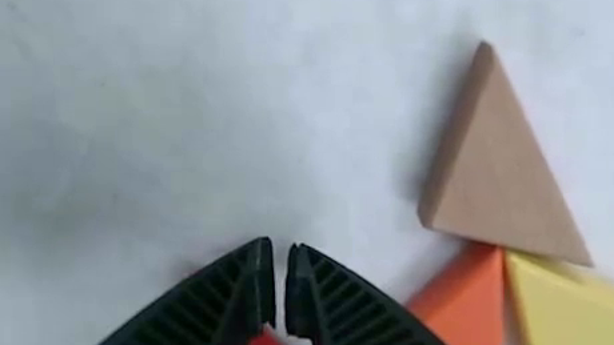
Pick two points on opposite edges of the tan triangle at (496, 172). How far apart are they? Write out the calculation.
Physical size ≈ 2.5 cm
Endpoints: (418, 208), (542, 151)
Size in pixels = √((542 − 418)² + (208 − 151)²) = 136 px
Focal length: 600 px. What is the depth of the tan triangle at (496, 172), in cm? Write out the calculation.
Depth = focal length × physical size / size in pixels = 600 × 2.5 / 136 = 11.0 cm
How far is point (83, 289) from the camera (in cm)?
13.2
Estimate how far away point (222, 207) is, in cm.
12.2
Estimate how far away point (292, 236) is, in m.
0.12
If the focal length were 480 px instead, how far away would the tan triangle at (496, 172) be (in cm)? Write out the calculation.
Depth = focal length × physical size / size in pixels = 480 × 2.5 / 136 = 8.8 cm
